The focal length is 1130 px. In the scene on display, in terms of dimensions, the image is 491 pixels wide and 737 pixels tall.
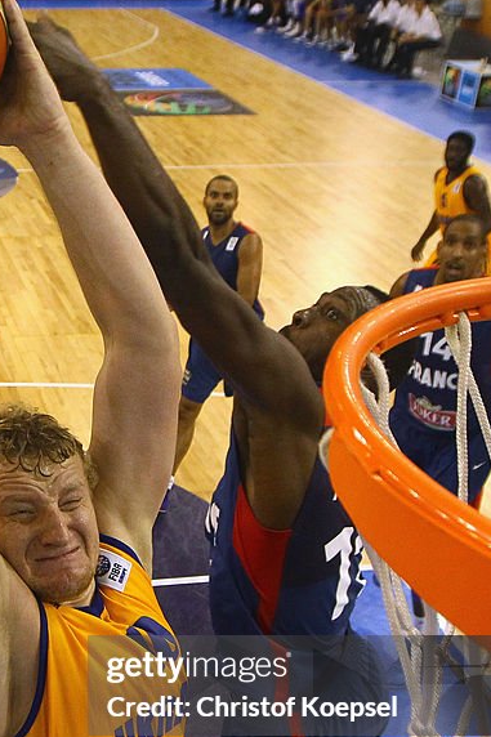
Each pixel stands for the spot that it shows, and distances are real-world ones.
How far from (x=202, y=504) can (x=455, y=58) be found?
44.8 ft

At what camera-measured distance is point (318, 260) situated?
8.88 m

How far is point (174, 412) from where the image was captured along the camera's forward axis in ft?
7.20

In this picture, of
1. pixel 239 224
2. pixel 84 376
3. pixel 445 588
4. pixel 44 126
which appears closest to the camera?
pixel 445 588

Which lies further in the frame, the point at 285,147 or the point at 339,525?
the point at 285,147

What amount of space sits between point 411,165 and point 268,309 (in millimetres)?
4913

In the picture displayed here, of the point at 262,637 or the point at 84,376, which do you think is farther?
the point at 84,376

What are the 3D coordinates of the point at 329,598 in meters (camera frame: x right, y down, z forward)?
(0.20, 0.56, 2.73)

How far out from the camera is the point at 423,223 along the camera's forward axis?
1015 centimetres

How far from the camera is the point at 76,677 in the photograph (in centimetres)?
178

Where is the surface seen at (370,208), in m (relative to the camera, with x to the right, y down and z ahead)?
(1.13, -1.45, 10.51)

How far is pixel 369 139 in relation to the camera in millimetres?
13155

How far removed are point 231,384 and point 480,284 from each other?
0.59 m

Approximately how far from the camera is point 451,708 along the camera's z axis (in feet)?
7.07

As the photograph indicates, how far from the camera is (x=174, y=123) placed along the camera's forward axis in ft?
43.4

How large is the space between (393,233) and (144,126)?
430cm

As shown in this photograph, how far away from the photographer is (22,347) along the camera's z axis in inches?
279

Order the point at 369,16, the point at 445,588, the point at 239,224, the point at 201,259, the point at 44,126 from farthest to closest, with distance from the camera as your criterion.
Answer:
the point at 369,16 → the point at 239,224 → the point at 201,259 → the point at 44,126 → the point at 445,588

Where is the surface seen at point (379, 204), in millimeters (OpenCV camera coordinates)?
(1226, -1501, 10657)

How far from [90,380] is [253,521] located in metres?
4.12

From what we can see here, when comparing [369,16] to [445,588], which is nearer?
[445,588]

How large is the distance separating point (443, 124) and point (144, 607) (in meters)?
13.0

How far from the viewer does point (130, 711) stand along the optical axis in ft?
6.22
